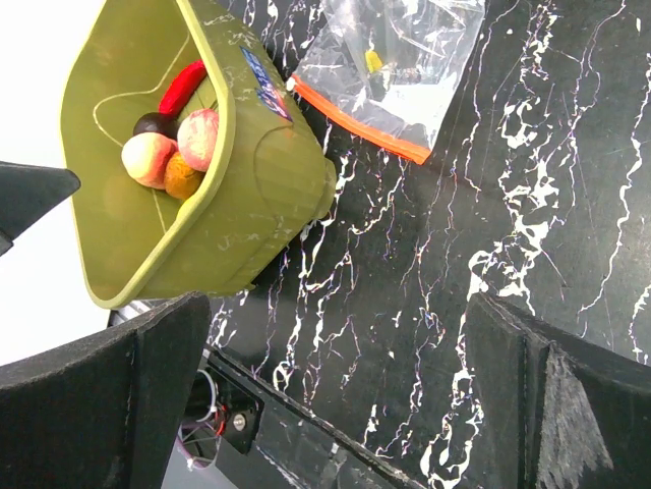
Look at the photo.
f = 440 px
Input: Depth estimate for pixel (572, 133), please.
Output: roughly 336 mm
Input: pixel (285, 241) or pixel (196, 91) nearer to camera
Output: pixel (285, 241)
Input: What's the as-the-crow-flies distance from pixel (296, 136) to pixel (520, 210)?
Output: roughly 226 mm
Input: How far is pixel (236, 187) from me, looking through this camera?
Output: roughly 386 mm
